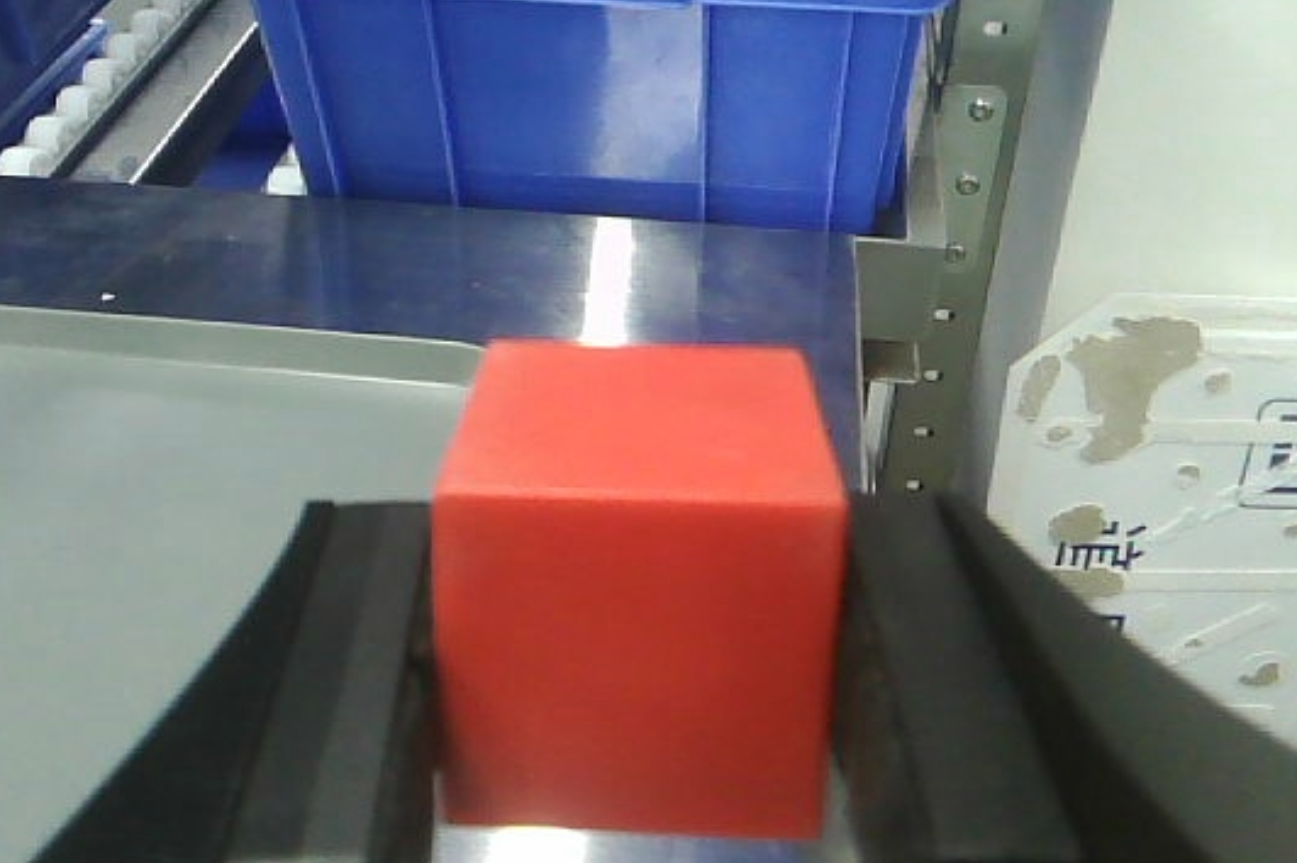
Edge to edge, the red block at (639, 522) spans 34 mm.
From the lens, the blue bin at (688, 42) is about 561 mm away.
The depth at the red block at (639, 522) is 99 mm.
